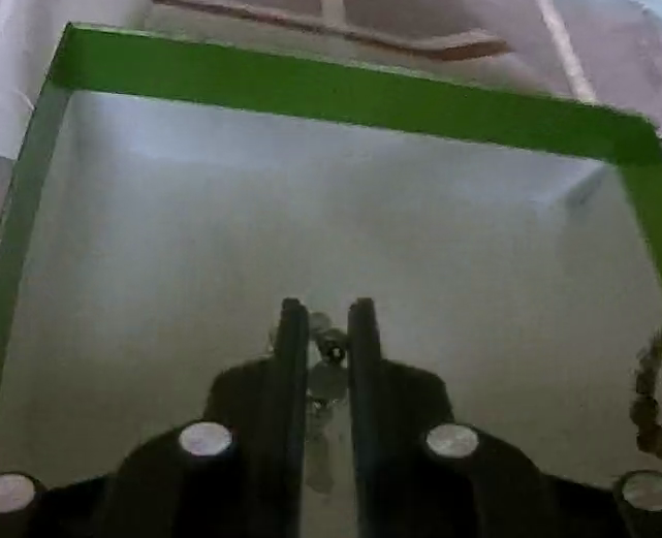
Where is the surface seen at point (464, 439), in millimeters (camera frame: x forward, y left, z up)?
(83, -18, -23)

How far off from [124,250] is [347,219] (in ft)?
0.327

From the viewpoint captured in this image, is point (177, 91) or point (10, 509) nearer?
point (10, 509)

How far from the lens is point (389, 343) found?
0.859 ft

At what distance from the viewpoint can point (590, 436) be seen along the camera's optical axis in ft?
0.850

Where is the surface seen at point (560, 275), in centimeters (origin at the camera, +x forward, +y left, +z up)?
(30.5, -11.4, -0.6)

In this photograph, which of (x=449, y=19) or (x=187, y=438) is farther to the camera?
(x=449, y=19)

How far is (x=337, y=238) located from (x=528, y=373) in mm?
105

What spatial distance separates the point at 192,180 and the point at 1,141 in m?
0.091

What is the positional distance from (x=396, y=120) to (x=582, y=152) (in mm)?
101

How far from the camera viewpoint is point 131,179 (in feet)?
0.867

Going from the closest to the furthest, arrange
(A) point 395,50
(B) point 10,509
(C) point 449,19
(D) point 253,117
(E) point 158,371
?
(B) point 10,509
(E) point 158,371
(D) point 253,117
(A) point 395,50
(C) point 449,19

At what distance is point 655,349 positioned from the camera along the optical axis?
10.51 inches

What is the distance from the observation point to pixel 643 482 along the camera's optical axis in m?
0.072

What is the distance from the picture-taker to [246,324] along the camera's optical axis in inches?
9.77

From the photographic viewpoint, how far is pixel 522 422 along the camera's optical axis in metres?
0.254

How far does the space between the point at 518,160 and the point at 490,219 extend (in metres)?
0.033

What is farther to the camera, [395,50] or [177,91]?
[395,50]

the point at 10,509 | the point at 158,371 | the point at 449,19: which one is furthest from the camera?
the point at 449,19

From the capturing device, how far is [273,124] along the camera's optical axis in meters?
0.262

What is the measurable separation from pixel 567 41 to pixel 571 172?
7.25 inches

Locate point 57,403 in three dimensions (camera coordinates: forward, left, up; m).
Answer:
(0.210, 0.097, -0.051)

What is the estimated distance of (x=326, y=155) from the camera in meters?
0.278
